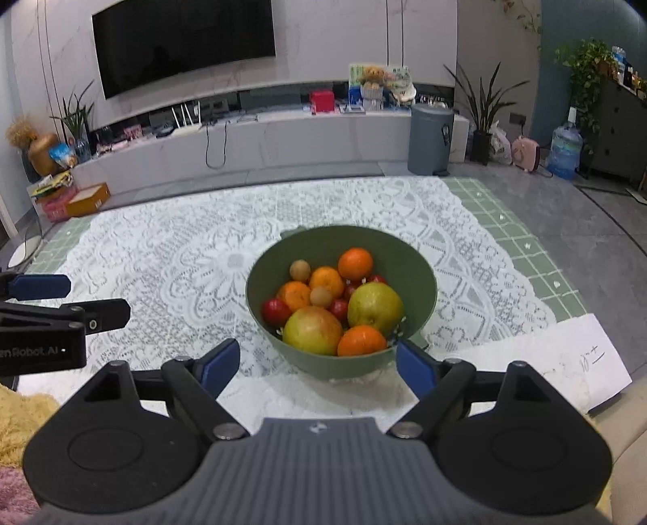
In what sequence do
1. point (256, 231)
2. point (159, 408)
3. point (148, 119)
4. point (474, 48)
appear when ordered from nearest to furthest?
point (159, 408), point (256, 231), point (474, 48), point (148, 119)

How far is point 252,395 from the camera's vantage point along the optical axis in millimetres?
298

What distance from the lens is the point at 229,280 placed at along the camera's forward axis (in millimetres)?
434

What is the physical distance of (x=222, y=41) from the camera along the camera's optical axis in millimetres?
1349

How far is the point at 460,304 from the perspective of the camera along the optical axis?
373 millimetres

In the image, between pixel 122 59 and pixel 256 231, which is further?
pixel 122 59

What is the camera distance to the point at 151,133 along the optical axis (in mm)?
1733

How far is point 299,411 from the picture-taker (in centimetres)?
28.3

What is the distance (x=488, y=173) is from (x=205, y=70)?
1945mm

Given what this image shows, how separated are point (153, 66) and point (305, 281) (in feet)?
6.38

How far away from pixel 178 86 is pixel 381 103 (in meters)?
1.33

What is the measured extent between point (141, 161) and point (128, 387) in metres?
2.07

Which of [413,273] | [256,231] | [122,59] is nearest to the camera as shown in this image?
[413,273]

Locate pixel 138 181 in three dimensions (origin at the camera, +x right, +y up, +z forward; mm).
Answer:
(-1222, 618, 1732)

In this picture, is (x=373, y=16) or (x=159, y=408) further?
(x=373, y=16)

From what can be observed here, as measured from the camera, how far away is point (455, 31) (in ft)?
4.53

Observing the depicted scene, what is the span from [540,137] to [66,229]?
9.788ft

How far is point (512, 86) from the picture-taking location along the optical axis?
5.185ft

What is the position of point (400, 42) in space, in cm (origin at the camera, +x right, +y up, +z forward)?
(52.5, 147.0, 147.6)

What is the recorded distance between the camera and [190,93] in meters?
1.61

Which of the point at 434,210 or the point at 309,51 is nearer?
the point at 434,210

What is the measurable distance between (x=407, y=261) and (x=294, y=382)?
18.9 centimetres

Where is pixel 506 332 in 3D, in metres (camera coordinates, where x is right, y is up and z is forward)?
(0.241, -0.079, 0.331)
